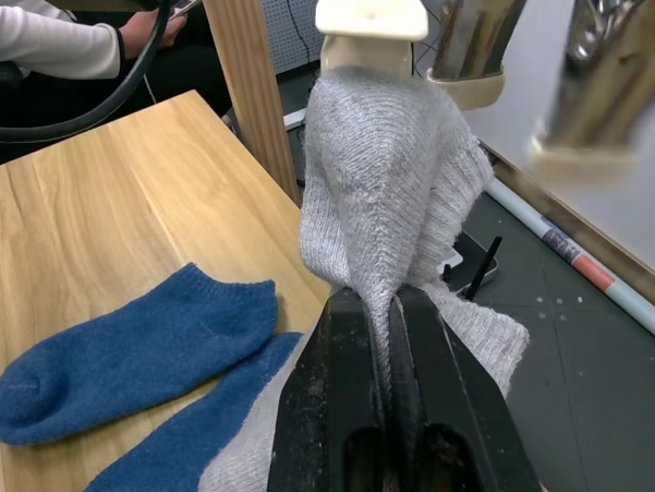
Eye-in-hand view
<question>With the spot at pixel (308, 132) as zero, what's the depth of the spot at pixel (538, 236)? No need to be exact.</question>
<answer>The spot at pixel (538, 236) is 986 mm farther back.</answer>
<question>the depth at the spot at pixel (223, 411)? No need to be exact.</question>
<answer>Approximately 238 mm.</answer>
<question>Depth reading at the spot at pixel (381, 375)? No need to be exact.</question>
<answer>The camera is 79 mm from the spot at pixel (381, 375).</answer>
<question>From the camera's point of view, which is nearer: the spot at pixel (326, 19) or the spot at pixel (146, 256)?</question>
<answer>the spot at pixel (326, 19)</answer>
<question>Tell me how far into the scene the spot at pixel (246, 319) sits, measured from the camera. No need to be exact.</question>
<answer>Looks like 270 mm.</answer>
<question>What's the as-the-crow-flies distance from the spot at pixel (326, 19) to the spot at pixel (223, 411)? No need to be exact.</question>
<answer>Straight line: 213 mm.</answer>
